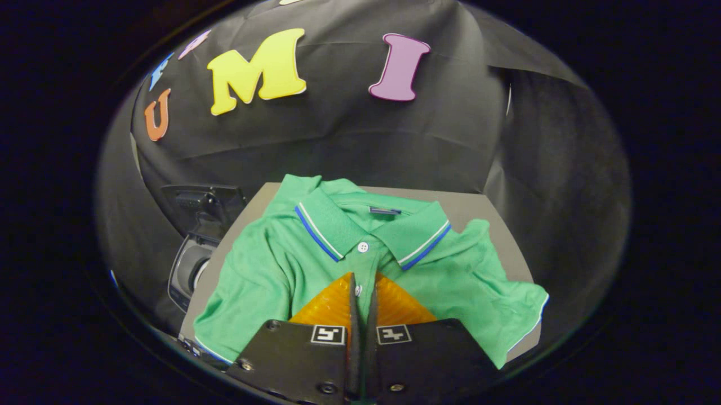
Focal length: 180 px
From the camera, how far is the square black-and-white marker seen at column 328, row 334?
56 mm
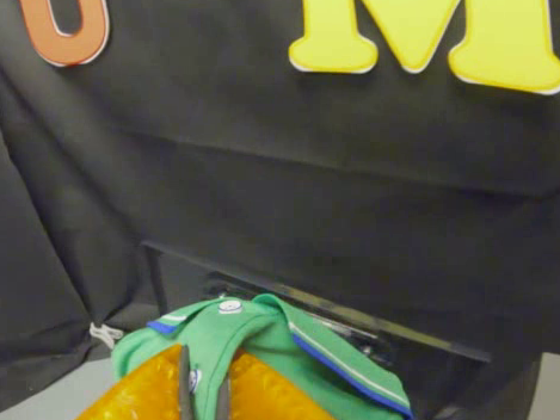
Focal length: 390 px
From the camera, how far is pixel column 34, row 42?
652 mm
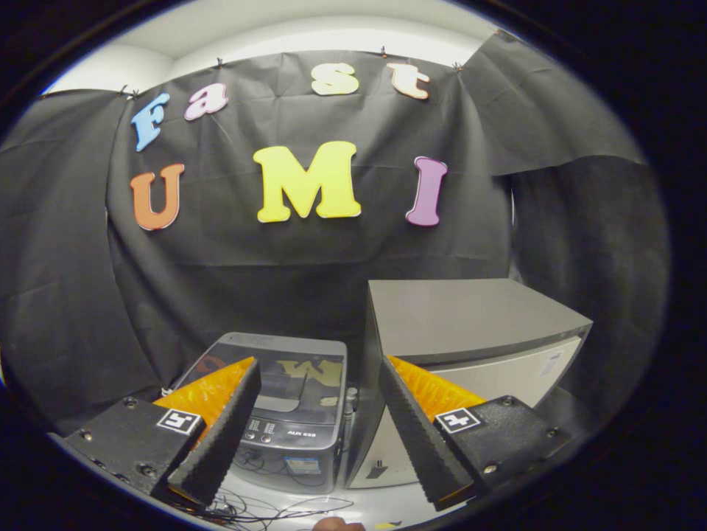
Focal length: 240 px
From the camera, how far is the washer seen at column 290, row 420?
344 mm
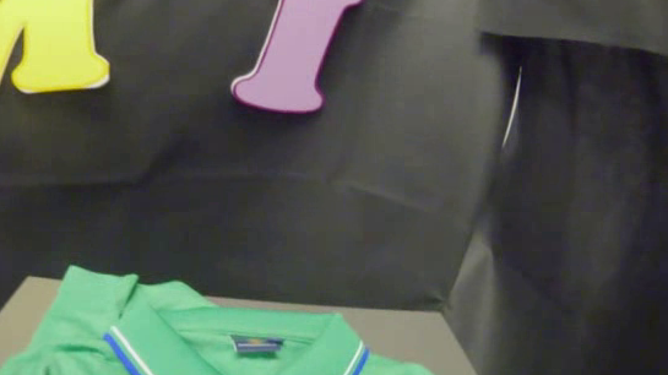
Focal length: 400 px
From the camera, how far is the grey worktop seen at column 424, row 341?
279 mm
